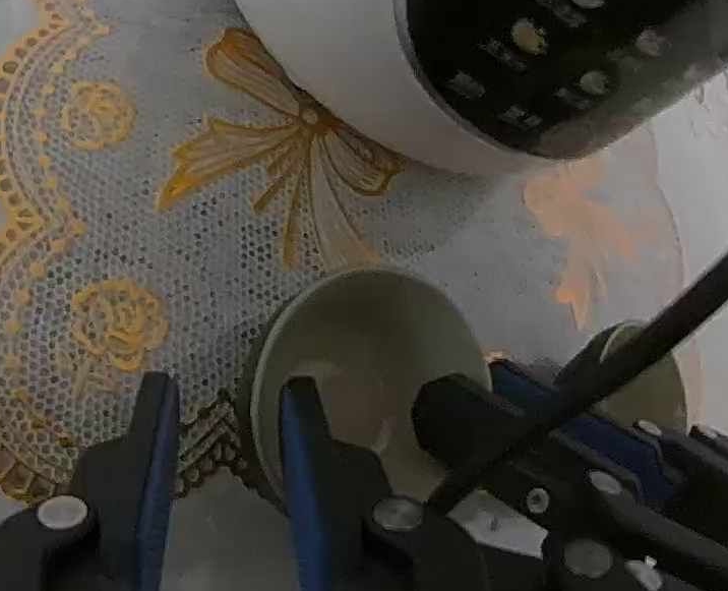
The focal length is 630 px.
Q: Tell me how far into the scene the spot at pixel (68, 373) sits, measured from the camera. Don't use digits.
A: Twelve centimetres
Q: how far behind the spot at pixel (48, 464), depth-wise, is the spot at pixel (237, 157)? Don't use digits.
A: Four centimetres
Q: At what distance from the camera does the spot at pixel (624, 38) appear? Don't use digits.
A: Twelve centimetres
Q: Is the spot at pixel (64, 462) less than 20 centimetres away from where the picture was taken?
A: Yes
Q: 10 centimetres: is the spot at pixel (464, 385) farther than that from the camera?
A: Yes
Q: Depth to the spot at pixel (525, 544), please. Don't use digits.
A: Eighteen centimetres
